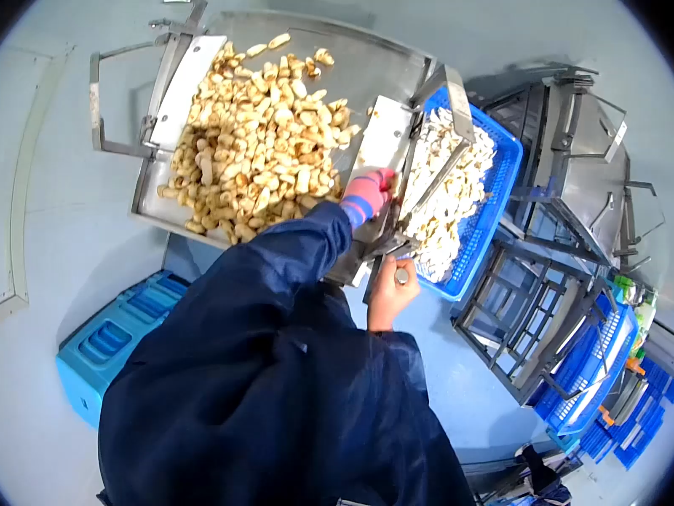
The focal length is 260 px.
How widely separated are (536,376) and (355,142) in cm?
103.6

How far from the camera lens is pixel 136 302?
0.823m

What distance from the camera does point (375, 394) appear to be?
0.210m

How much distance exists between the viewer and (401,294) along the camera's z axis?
0.355 m

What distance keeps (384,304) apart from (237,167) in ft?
1.140

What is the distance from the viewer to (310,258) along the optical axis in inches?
14.15

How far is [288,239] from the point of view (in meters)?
0.361

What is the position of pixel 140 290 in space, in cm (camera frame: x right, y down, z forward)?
(-90.0, 15.8, 93.1)

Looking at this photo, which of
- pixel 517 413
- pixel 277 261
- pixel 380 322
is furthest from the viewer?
pixel 517 413

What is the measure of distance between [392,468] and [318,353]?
0.402ft

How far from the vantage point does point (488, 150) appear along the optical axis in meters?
0.726

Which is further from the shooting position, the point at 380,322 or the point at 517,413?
the point at 517,413

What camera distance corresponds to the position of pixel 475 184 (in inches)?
28.71

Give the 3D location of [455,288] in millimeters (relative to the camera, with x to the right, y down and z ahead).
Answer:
(372, 106, 749)

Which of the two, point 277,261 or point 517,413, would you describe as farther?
point 517,413

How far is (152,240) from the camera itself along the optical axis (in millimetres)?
1040

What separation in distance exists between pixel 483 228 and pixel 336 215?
0.600 meters

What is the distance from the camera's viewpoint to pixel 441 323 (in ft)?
4.628

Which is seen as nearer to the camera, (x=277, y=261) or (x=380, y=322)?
(x=277, y=261)

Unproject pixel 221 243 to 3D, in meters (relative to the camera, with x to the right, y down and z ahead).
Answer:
(-0.238, -0.022, 0.501)

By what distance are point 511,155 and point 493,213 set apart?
24.4cm

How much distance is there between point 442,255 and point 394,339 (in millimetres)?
497

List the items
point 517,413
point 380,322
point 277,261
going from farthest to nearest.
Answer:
point 517,413, point 380,322, point 277,261
